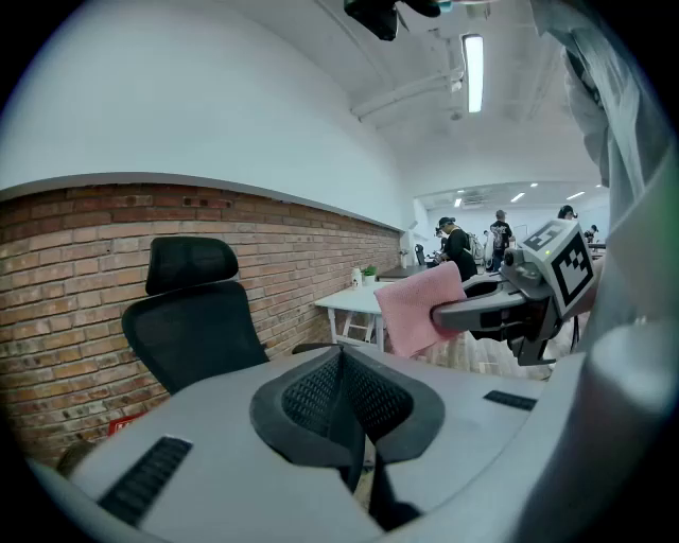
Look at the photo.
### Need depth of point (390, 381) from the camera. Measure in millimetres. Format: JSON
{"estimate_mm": 65}

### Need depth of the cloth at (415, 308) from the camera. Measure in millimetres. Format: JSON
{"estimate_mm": 179}

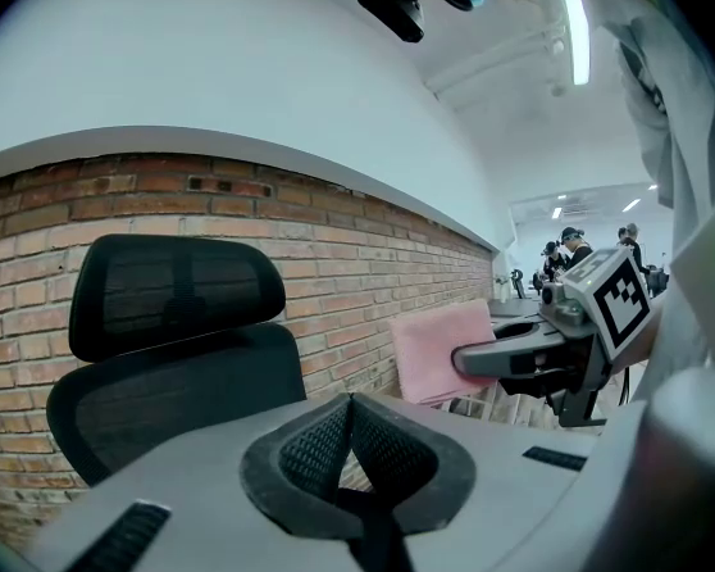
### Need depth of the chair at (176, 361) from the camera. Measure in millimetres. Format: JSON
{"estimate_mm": 258}

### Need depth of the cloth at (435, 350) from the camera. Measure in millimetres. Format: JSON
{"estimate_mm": 189}

